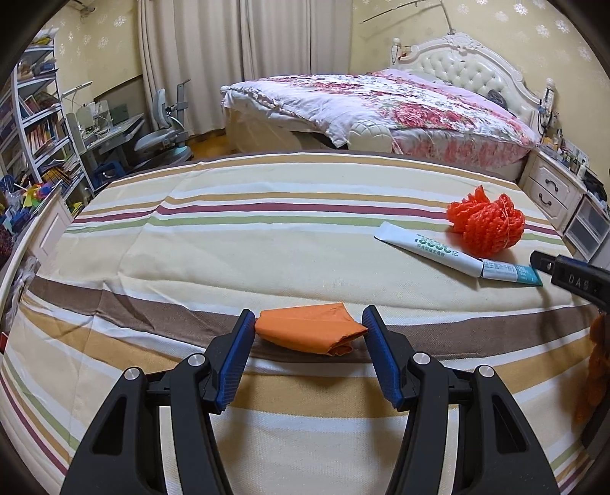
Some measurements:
### What's nearer the camera in this picture, the surface at (215, 273) or the surface at (353, 218)?
The surface at (215, 273)

### From the camera, how far is the surface at (135, 202)? A rough figure will do.
Approx. 10 inches

### I need to know: is the surface at (463, 120) over 40 inches from the camera?
Nope

### what is distance of the surface at (133, 187) to the camera
A rough figure will do.
Approx. 11 inches

### Camera distance of the surface at (233, 235)? A rough figure will do.
Approx. 8 inches

### Can you tell how far the surface at (142, 249) is from the camera? A rough figure will do.
Approx. 7 inches

